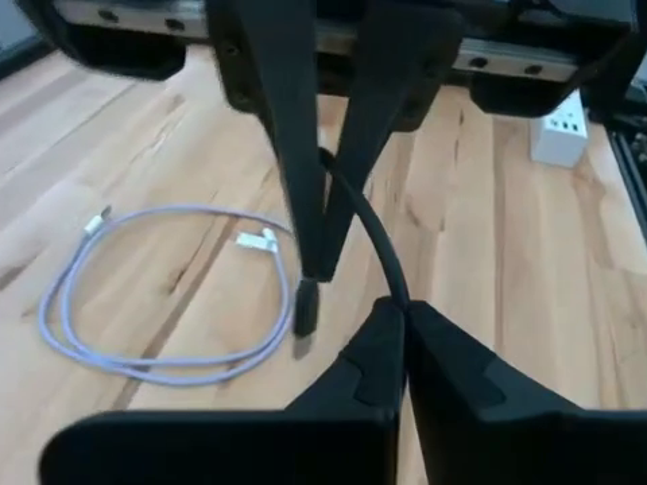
Tell which is farther away: pixel (347, 34) or pixel (577, 191).
The more distant is pixel (577, 191).

Checking: how far is pixel (411, 288) from my camera right now, in m?
I'd say 0.335 m.

Depth-wise, how much farther is pixel (38, 321) than pixel (515, 384), in m?
About 0.254 m.

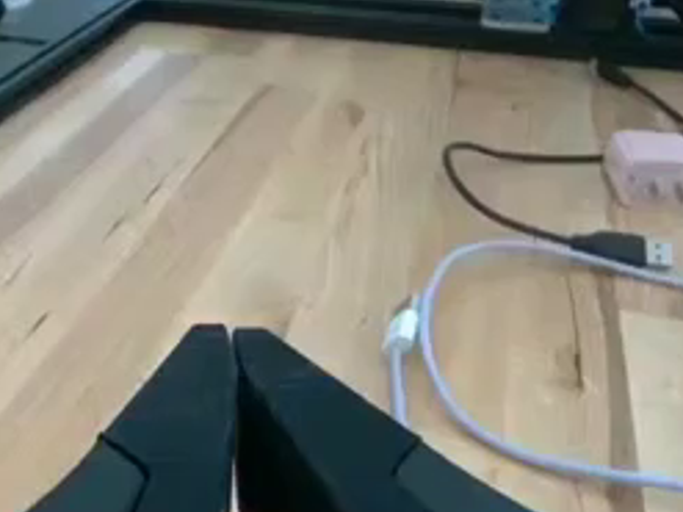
Tell which is farther away: pixel (23, 300) or pixel (189, 40).
The more distant is pixel (189, 40).

Checking: how far is pixel (156, 280) from my camera right now, in m?
I'd say 0.387 m.

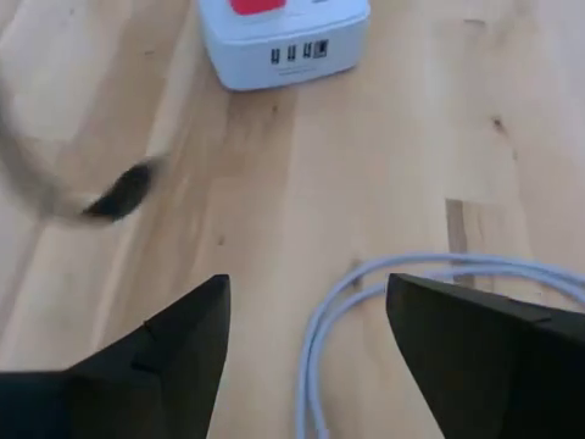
Tell which is farther away: pixel (101, 307) or pixel (233, 126).
The more distant is pixel (233, 126).

Checking: how far is pixel (408, 324) from my camera right now, in m?
I'd say 0.095 m.

